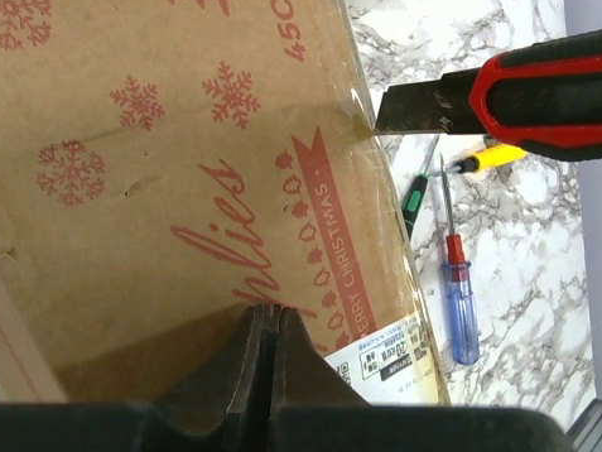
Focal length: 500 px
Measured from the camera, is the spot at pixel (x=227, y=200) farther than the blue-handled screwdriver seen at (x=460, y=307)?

No

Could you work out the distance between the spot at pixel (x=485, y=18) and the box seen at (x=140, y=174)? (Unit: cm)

48.0 centimetres

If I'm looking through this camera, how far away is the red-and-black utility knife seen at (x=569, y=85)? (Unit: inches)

5.0 inches

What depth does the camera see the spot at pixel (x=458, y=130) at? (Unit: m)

0.166 metres

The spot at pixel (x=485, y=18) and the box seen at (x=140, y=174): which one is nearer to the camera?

The box seen at (x=140, y=174)

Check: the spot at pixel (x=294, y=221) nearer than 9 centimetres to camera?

No

